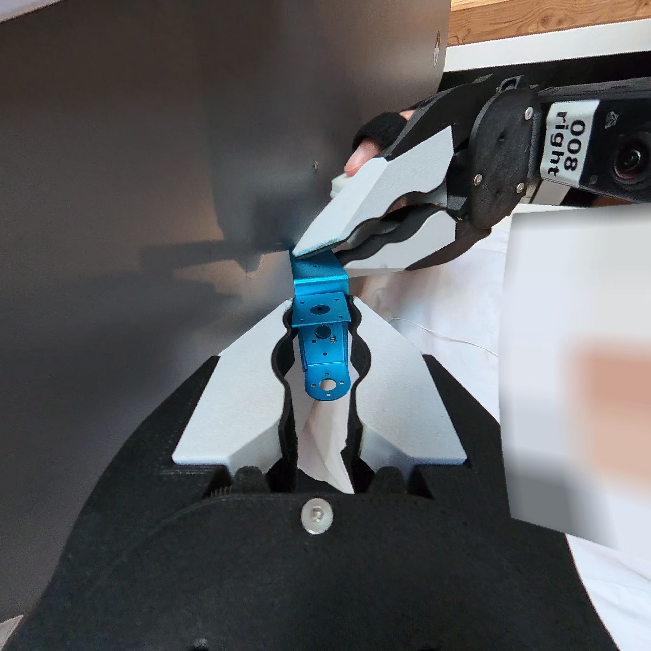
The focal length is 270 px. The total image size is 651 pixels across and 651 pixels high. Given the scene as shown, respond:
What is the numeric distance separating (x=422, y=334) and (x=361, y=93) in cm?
22.7

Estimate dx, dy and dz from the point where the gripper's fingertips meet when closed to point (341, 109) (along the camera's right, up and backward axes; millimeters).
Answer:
(11, 133, -34)

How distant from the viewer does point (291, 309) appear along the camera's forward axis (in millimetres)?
119

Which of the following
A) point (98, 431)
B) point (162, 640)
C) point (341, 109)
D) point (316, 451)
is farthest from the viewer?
point (316, 451)

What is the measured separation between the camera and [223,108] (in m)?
0.106

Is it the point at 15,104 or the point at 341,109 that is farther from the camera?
the point at 341,109

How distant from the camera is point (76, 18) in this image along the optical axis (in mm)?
65

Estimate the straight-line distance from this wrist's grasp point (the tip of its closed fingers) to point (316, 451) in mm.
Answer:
243

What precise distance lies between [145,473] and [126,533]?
0.011m

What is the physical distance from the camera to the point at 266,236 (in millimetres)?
148

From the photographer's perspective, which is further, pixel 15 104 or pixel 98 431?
pixel 98 431

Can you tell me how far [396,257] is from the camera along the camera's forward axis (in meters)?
0.163

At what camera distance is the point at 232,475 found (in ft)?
0.212

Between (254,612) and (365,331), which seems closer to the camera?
(254,612)

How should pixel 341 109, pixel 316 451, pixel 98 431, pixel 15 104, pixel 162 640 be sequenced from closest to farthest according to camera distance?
pixel 162 640 < pixel 15 104 < pixel 98 431 < pixel 341 109 < pixel 316 451

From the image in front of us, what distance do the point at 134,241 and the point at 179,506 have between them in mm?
79

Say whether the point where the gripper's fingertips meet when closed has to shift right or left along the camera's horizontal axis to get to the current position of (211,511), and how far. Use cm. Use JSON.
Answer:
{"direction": "left", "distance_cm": 2.1}

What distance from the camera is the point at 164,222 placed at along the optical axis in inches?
3.78

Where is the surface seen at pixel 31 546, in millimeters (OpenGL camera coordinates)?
(-89, -67, -83)

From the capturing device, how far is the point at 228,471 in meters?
0.064

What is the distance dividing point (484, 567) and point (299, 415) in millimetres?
215

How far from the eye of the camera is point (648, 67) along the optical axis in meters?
2.974

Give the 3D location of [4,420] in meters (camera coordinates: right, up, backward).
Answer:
(-0.083, -0.025, -0.071)

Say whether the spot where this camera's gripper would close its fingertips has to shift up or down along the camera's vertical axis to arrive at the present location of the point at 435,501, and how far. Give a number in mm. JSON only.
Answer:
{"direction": "down", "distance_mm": 49}

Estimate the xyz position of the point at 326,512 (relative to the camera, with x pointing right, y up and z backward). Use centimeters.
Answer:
(0.0, -3.5, -5.2)

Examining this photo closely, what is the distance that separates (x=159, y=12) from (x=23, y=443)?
0.422 ft

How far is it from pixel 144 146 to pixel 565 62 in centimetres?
483.0
